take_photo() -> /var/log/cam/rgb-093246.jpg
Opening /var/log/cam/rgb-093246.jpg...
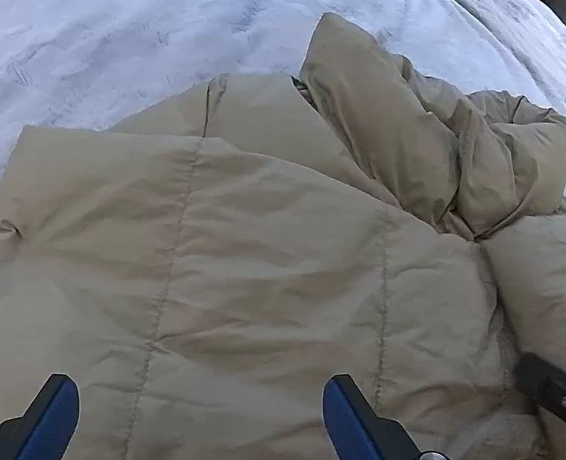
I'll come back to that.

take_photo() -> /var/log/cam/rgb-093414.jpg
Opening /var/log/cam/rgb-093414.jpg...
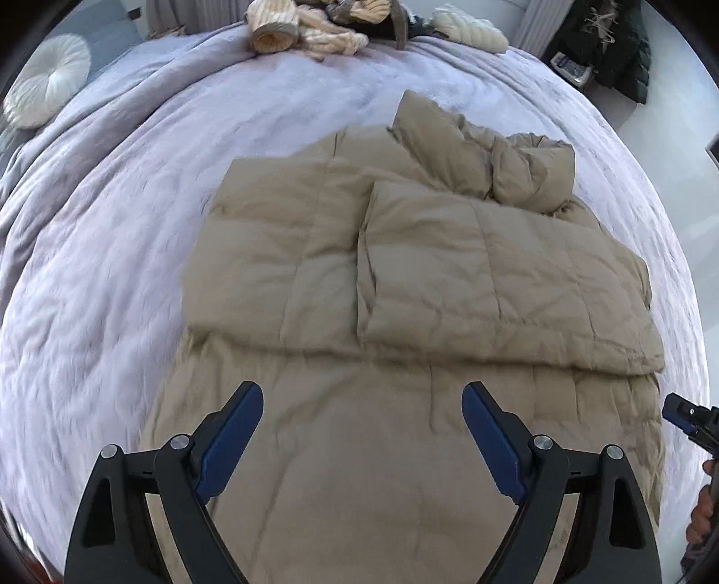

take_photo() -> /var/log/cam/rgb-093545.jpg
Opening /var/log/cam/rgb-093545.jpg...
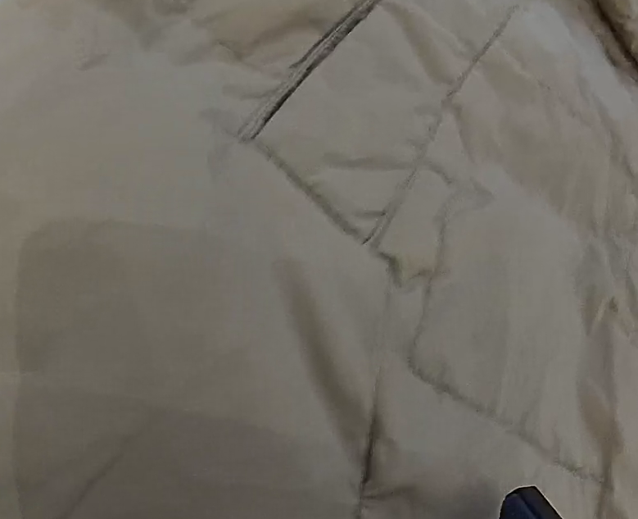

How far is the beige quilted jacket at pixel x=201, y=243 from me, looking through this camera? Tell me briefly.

Maybe 8.0 cm.

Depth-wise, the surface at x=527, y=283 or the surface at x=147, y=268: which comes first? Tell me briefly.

Pretty sure it's the surface at x=147, y=268.

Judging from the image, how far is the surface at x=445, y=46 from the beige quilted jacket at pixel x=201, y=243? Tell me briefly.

Estimated: 10.1 cm.

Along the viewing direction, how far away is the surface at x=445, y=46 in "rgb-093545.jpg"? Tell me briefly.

The depth is 13.7 cm.

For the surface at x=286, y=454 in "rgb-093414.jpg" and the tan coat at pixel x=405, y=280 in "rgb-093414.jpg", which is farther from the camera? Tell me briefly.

I think the tan coat at pixel x=405, y=280 in "rgb-093414.jpg".

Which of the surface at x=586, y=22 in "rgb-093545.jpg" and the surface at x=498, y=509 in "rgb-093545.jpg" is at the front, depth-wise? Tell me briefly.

The closer one is the surface at x=498, y=509 in "rgb-093545.jpg".

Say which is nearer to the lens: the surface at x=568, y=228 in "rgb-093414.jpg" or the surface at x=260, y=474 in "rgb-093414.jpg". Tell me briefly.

The surface at x=260, y=474 in "rgb-093414.jpg", I think.

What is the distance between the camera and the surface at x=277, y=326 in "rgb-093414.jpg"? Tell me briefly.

Estimated at 17.6 cm.

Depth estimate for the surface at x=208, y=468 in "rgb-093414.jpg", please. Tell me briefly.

The surface at x=208, y=468 in "rgb-093414.jpg" sits about 5.8 cm away.

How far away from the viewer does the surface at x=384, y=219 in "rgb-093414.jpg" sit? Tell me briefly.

Around 20.4 cm.

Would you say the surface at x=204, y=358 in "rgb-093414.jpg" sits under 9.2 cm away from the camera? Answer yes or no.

No

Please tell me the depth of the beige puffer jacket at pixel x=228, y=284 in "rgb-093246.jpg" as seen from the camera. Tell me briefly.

Its depth is about 16.7 cm.

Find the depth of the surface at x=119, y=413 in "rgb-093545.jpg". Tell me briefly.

Maybe 6.5 cm.

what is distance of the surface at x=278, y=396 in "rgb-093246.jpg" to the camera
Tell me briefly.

It's roughly 15.3 cm from the lens.

